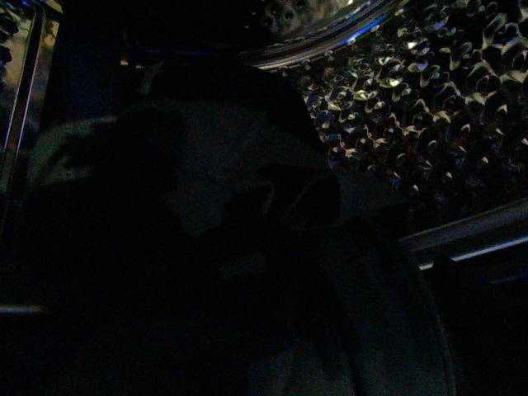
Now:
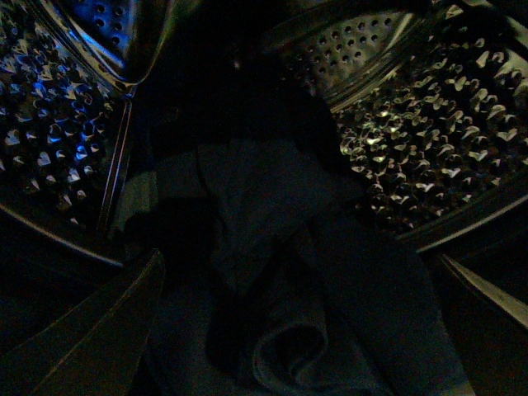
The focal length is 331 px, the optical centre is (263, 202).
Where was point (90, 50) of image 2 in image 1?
out of view
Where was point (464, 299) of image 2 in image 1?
on the gripper
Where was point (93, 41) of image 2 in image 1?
out of view
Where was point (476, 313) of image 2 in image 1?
on the gripper
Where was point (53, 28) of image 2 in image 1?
out of view
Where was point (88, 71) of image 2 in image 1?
out of view
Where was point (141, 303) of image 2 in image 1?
on the gripper
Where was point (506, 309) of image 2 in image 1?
on the gripper
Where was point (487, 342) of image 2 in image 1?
on the gripper
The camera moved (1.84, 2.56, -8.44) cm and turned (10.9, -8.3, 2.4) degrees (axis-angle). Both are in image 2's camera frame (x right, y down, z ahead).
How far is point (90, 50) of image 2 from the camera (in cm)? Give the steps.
In image 1: out of view, so can't triangulate
Depth by eye ≈ 40.2 cm
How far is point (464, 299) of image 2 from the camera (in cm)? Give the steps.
In image 1: it moves with the camera, so can't triangulate
Depth by eye ≈ 8.5 cm
